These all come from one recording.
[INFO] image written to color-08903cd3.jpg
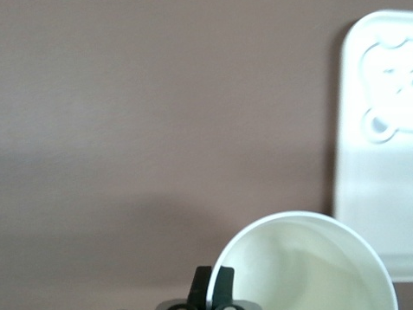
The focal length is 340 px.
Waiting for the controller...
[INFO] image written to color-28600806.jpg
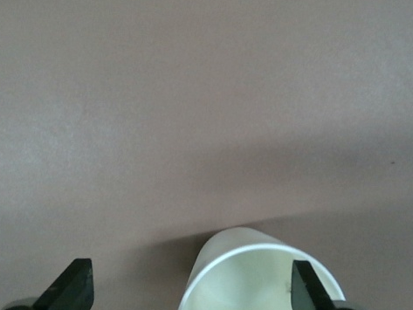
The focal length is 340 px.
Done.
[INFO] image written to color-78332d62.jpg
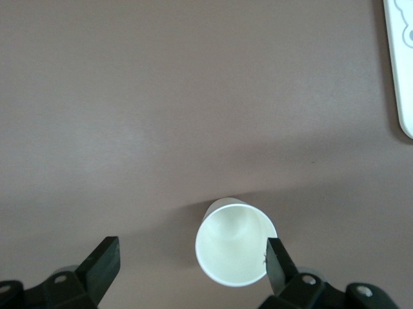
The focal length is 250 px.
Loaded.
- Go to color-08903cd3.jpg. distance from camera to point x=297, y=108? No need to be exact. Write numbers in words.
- eleven inches
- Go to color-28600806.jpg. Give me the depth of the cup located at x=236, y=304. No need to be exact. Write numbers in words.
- nine inches
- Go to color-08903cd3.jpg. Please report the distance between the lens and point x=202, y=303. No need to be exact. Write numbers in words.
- five inches
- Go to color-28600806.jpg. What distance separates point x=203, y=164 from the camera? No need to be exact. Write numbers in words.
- nine inches
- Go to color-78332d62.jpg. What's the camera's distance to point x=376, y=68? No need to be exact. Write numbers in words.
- twelve inches
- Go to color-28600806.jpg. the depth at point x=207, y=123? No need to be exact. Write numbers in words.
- nine inches
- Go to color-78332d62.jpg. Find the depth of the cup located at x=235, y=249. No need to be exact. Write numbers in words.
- eleven inches
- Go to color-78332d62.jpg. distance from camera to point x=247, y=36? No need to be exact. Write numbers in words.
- twelve inches
